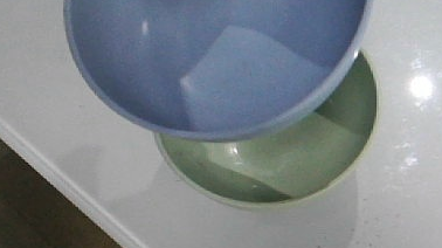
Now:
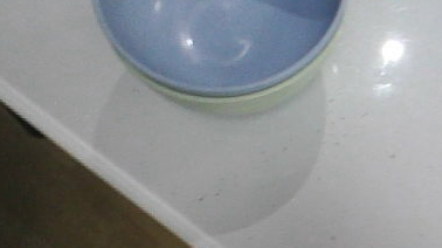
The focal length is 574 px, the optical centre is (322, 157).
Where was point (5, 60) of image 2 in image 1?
[62, 146]
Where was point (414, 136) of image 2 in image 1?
out of view
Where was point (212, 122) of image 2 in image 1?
[251, 216]
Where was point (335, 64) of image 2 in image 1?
[370, 164]
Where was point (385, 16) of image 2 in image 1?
[420, 118]
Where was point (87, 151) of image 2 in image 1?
[133, 240]
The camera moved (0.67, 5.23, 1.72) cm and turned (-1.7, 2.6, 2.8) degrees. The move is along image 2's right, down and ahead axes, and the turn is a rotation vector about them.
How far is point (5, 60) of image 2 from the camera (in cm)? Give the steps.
In image 1: (62, 146)
Lens distortion: small
With the camera's turn undone = (62, 146) rotated by (1.7, -2.6, -2.8) degrees = (29, 142)
Parallax in y = 142 - 60 = 82 px
Pixels from centre = 142 - 157 = -15 px
Depth = (focal length * move down - pixels from centre * move ahead) / parallax = (574 * 5.23 - (-15) * 1.72) / 82 = (3002.02 - (-25.8)) / 82 = 3027.82 / 82 = 36.9 cm
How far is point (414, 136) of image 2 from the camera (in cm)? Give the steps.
In image 1: out of view, so can't triangulate
Depth ~ 35.7 cm
